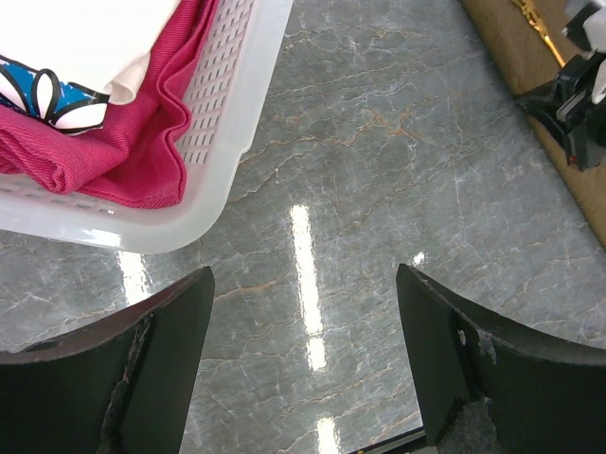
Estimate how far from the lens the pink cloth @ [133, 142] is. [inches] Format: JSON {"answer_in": 8.7}
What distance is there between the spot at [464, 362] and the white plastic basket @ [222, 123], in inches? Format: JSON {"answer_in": 6.0}
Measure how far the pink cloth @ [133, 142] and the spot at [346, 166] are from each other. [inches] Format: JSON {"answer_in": 6.6}
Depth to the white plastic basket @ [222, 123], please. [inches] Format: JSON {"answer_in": 7.3}
